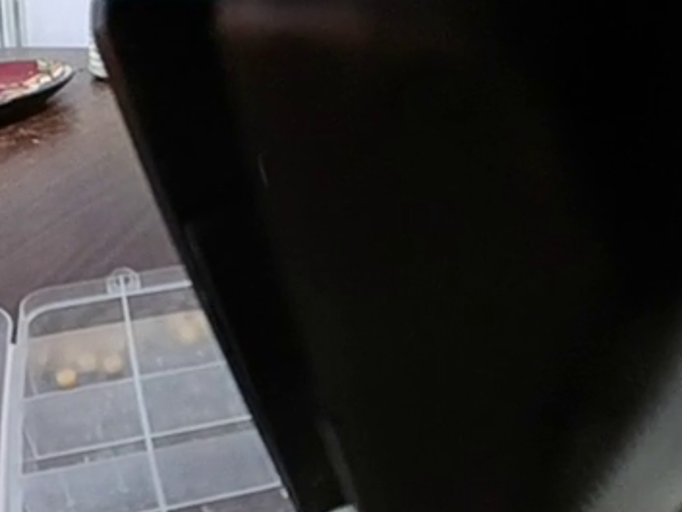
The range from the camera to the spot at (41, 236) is 254 millimeters.
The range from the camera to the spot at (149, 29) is 56 millimeters.
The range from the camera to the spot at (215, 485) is 140 millimeters.
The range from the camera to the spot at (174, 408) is 154 millimeters.
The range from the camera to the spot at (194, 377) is 162 millimeters.
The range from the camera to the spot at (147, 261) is 237 millimeters.
